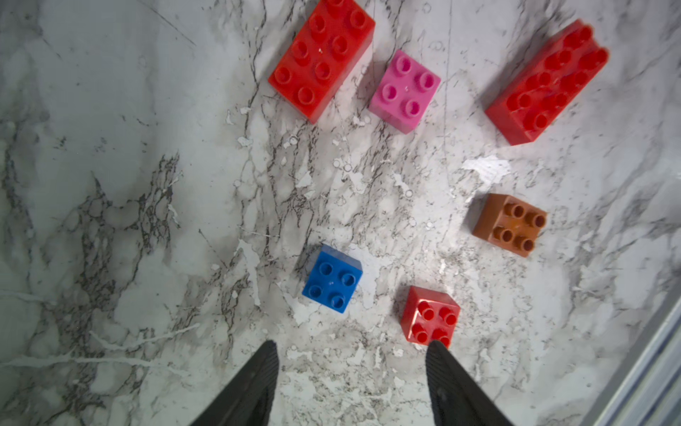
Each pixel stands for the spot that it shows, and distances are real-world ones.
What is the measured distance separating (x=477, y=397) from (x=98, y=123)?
22.6 centimetres

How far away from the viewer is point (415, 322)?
161 mm

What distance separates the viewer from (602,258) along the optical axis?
184mm

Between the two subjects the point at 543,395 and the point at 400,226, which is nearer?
the point at 400,226

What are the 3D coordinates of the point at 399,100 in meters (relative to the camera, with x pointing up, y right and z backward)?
(0.064, 0.030, -0.140)

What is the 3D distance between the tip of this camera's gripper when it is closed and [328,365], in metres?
0.10

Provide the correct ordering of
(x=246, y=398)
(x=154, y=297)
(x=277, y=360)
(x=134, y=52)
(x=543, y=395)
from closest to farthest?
(x=246, y=398), (x=277, y=360), (x=134, y=52), (x=154, y=297), (x=543, y=395)

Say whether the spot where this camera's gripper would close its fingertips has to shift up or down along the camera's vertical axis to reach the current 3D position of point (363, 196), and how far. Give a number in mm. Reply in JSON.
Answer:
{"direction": "up", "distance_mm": 64}

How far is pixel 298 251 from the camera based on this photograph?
167 mm

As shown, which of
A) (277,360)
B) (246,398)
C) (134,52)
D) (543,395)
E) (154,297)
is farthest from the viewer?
(543,395)

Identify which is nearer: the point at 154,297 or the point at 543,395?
the point at 154,297

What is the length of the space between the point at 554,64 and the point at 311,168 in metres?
0.16

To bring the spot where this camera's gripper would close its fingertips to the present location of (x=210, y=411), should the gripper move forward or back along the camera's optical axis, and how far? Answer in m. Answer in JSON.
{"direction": "back", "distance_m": 0.030}

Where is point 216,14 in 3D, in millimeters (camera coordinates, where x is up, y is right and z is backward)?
(113, -78, -141)

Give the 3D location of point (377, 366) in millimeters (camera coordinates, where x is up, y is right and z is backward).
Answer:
(-109, 23, -185)

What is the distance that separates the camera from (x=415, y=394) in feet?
0.63

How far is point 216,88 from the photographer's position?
147mm

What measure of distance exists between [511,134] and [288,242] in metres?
0.16

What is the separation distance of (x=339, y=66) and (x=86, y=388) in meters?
0.27

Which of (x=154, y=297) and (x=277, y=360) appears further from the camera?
(x=154, y=297)

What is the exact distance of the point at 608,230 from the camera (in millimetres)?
181

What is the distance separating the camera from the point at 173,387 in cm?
17.6

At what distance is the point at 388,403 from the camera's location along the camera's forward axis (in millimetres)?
191

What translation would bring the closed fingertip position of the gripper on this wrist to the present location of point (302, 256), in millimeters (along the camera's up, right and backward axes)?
(25, -32, -72)

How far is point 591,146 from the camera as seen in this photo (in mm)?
170

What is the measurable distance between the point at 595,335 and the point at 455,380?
22.0 cm

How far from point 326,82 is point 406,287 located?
0.14m
